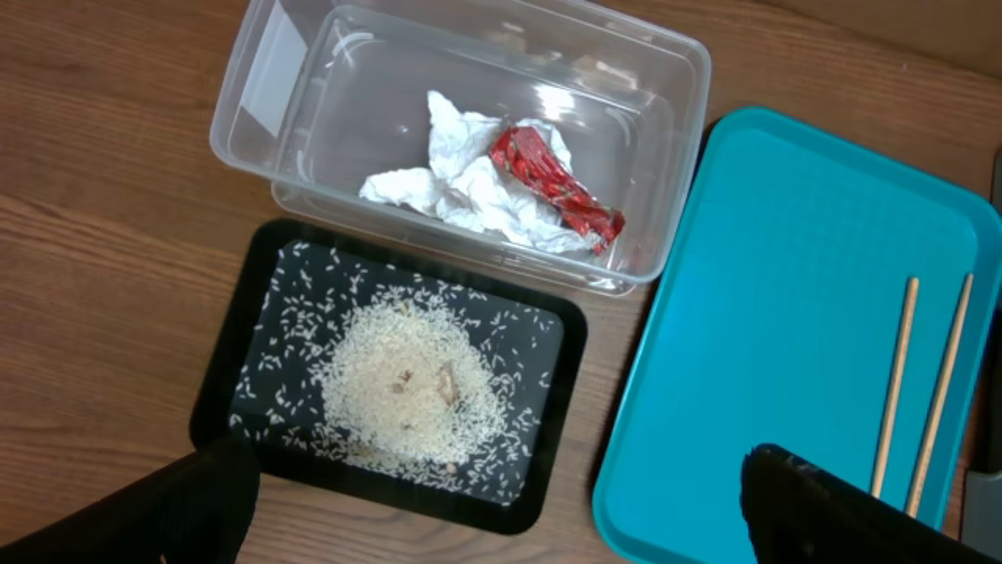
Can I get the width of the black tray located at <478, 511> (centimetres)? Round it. About 20 centimetres.
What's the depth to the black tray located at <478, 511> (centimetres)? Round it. The camera is 42 centimetres from the black tray located at <478, 511>.
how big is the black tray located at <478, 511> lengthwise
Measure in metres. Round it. I make the black tray located at <478, 511> about 0.29 metres.
